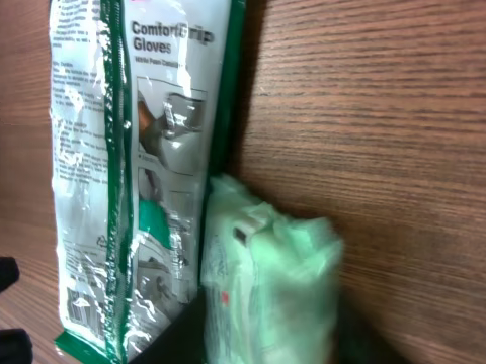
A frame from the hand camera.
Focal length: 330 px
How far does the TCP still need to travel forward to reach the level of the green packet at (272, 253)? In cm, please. 2.9 cm
